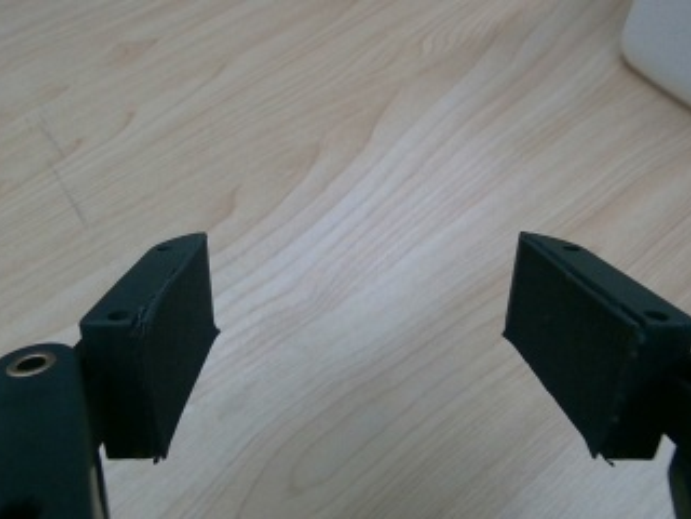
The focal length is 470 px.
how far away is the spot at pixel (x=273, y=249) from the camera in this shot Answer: 21.0 centimetres.
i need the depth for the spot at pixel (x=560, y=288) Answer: 9.2 centimetres.
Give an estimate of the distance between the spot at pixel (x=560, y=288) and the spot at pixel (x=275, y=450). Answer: 11.5 centimetres.
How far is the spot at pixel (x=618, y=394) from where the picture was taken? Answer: 7.7 centimetres.
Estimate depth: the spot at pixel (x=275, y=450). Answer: 16.4 centimetres.
